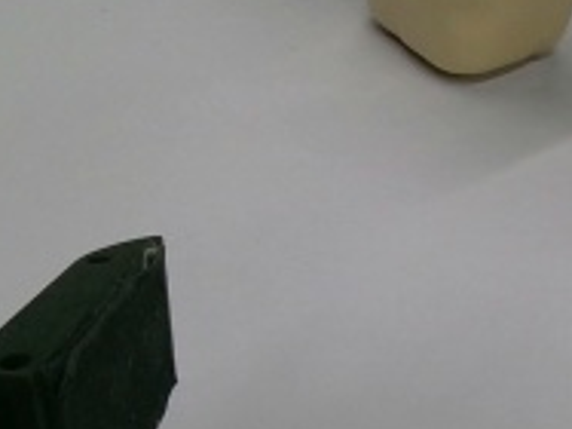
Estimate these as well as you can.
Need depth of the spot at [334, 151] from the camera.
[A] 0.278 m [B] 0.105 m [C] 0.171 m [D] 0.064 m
A
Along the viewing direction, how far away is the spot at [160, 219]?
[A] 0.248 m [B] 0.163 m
A
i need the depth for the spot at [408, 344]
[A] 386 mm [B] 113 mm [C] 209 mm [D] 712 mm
C
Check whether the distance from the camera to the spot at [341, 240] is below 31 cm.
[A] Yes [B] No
A
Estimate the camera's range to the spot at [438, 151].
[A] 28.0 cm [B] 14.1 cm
A
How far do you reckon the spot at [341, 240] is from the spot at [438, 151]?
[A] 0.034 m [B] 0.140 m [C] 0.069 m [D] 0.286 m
C
